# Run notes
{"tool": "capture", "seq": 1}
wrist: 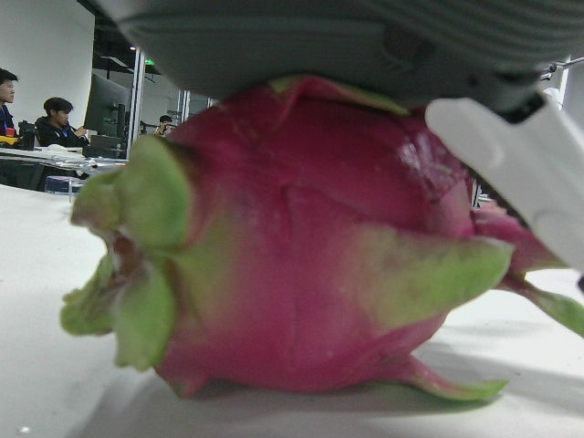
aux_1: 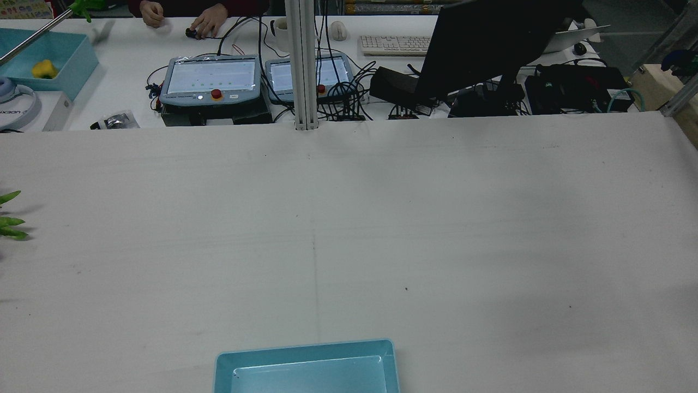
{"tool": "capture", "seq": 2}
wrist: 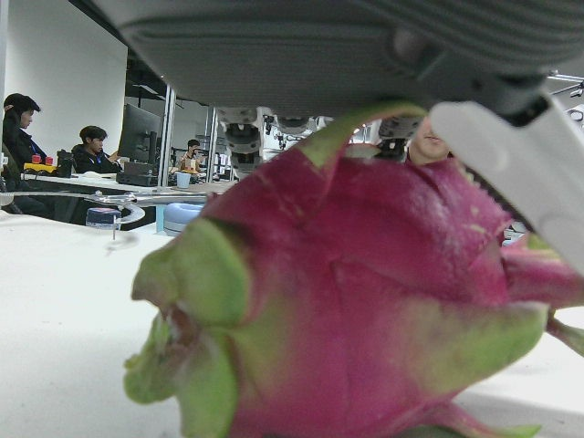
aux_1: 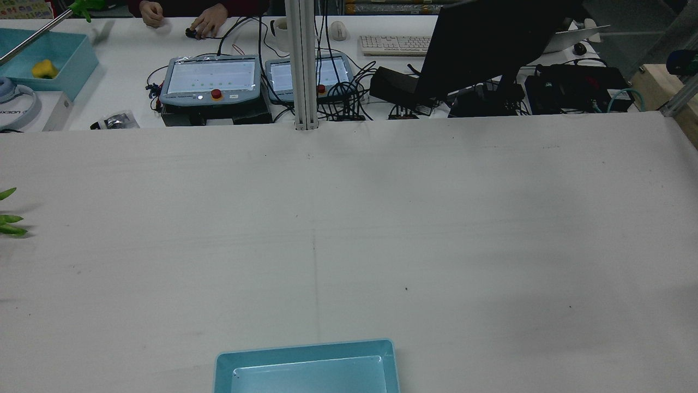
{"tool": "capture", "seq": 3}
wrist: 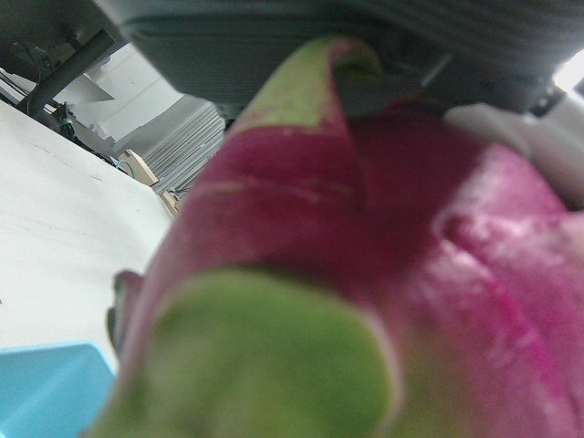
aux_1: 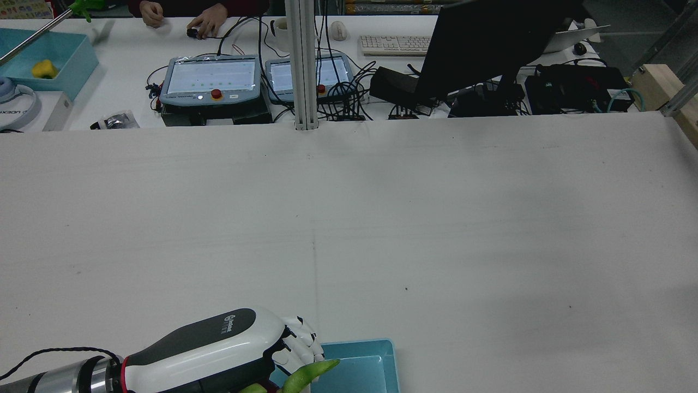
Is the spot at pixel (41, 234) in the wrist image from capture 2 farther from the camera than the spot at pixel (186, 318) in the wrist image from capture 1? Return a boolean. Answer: true
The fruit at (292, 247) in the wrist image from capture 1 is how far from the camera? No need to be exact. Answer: 97 millimetres
